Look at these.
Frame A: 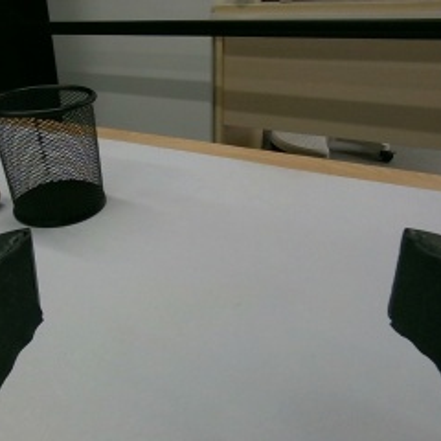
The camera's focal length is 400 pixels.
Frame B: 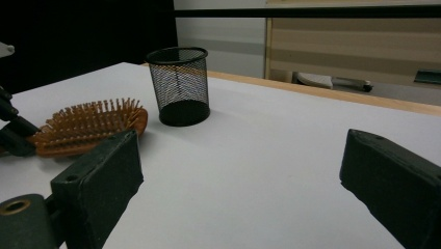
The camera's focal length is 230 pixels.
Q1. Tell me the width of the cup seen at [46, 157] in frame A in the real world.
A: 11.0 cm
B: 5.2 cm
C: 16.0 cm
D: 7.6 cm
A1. D

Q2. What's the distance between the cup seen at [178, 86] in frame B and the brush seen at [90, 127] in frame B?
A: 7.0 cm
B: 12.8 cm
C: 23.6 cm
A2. B

